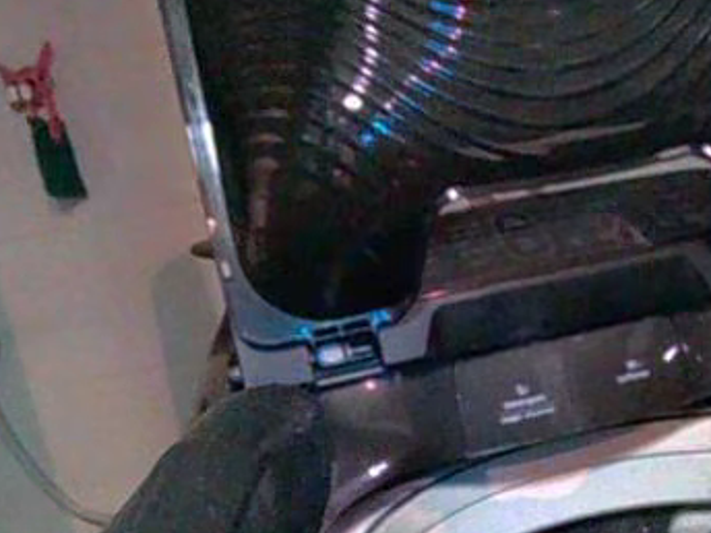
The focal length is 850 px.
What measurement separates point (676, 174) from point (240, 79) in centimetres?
32.2

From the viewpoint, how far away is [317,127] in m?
0.555

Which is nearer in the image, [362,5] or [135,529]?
[135,529]

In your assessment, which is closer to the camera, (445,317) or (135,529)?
(135,529)

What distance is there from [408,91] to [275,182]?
103 millimetres

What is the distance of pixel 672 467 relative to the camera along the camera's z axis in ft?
2.193

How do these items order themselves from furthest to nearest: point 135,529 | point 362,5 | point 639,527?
1. point 639,527
2. point 362,5
3. point 135,529

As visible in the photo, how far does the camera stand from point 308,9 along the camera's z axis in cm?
56.0

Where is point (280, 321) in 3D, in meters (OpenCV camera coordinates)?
(-0.050, 0.038, 0.587)

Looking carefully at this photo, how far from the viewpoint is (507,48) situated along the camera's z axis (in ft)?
1.813

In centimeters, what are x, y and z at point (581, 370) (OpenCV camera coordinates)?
(16.8, 7.7, 60.7)

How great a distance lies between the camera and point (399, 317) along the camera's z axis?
0.591 metres

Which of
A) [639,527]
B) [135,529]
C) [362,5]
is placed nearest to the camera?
[135,529]

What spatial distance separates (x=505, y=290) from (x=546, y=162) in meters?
0.095

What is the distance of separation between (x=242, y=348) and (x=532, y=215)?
23.3cm

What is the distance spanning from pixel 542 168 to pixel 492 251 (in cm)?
8.2

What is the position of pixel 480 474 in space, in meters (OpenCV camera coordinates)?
(0.094, 0.157, 0.619)

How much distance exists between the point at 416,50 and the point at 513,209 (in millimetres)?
137

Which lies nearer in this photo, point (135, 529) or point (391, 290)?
point (135, 529)

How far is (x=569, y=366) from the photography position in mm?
607

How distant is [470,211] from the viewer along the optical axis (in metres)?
0.604

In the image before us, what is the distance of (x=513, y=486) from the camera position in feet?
2.084

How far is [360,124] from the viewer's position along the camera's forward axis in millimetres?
554
